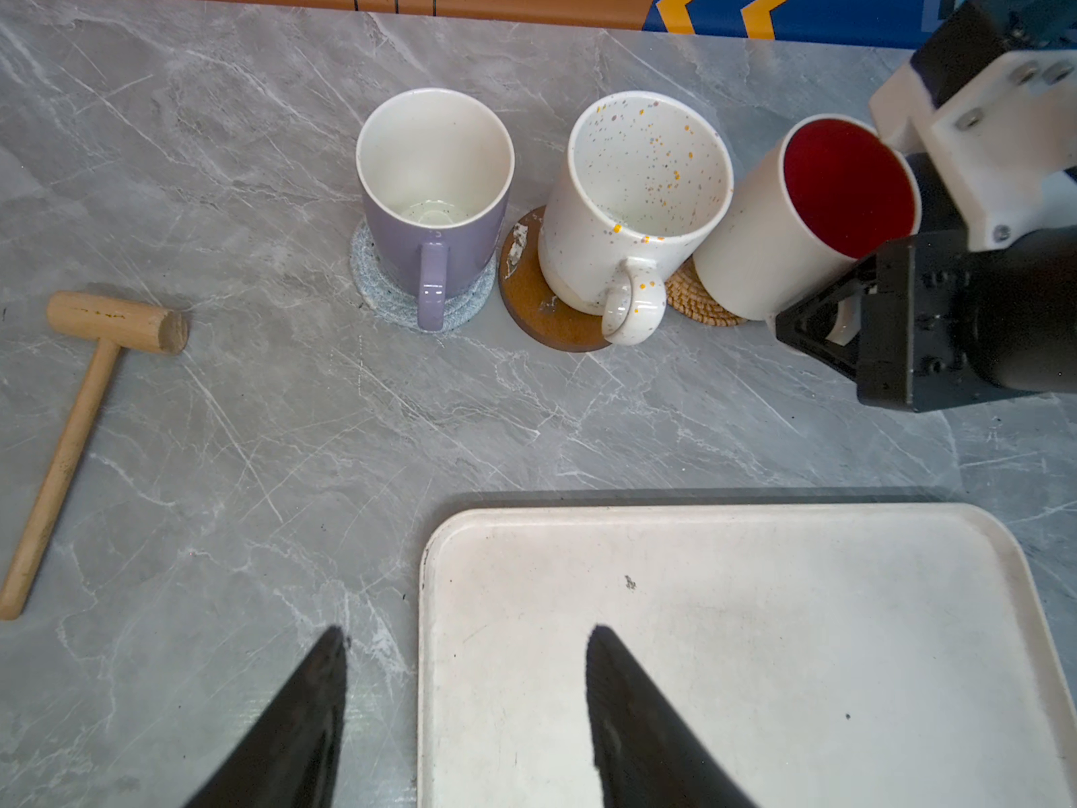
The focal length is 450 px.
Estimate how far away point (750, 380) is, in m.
0.324
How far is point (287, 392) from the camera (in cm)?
29.8
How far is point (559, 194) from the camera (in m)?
0.251
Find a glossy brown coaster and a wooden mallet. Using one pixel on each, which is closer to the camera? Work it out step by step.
Glossy brown coaster: at (567, 329), depth ≈ 31.3 cm
Wooden mallet: at (123, 324), depth ≈ 27.7 cm
Depths: 27.7 < 31.3
Closer to the camera: wooden mallet
